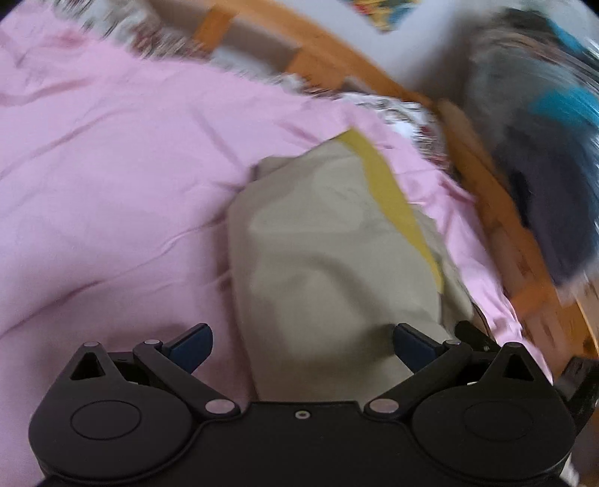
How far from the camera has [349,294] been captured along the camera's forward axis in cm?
16.4

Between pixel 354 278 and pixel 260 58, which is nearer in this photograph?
pixel 354 278

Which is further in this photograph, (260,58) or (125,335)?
(260,58)

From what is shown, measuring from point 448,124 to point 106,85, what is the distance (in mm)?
719

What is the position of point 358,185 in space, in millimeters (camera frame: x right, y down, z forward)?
(49, -65, 231)

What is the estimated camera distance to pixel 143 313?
0.162m

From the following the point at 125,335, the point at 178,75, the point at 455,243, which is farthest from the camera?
the point at 455,243

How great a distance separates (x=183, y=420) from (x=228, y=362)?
128 millimetres

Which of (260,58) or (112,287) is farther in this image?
(260,58)

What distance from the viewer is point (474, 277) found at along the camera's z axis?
0.368 m

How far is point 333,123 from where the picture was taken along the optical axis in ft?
1.356

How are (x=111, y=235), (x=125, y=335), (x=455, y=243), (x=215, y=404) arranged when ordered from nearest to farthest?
(x=215, y=404) → (x=125, y=335) → (x=111, y=235) → (x=455, y=243)

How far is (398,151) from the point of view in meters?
0.413

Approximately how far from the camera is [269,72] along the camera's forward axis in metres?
0.464

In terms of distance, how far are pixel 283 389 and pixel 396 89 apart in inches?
25.61

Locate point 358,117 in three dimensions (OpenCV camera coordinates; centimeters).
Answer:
(9.9, -24.8, 43.5)

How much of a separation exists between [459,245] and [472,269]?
0.057m

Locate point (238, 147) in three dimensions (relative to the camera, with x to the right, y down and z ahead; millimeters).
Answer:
(-67, -125, 288)

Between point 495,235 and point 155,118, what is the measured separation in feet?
2.020

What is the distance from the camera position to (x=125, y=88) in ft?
0.778

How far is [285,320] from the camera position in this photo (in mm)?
158

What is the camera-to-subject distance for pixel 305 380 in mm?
143

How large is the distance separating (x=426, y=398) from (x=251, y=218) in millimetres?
163
